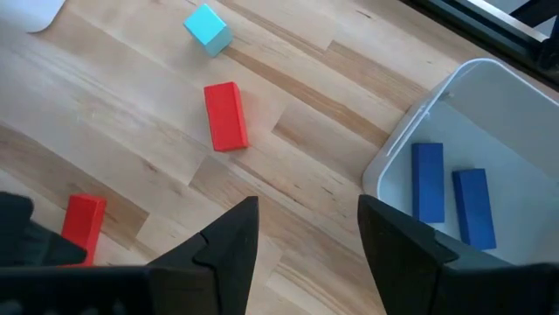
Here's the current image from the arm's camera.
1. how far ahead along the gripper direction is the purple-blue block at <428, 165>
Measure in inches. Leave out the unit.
6.0
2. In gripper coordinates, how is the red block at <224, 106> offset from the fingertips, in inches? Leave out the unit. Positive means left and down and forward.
+2.7, -0.4, +6.5
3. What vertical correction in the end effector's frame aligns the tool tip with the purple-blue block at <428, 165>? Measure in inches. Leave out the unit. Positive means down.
+1.8
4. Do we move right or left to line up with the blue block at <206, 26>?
left
